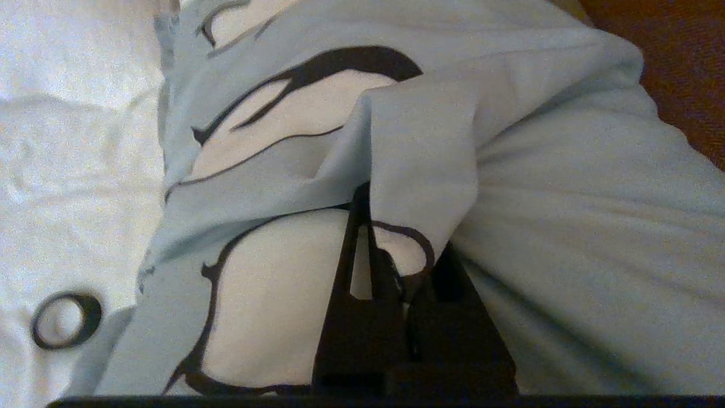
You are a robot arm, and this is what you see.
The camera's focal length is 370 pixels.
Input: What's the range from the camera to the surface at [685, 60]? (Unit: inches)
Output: Close to 12.8 in.
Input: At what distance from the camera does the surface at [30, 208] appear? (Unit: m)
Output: I'd estimate 0.428 m.
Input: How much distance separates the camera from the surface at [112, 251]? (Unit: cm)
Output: Somewhere near 40.7 cm.
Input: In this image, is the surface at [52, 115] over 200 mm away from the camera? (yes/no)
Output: yes
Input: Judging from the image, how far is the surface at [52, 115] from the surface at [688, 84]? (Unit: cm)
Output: ~71.8 cm
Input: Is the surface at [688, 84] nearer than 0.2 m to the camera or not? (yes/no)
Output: no
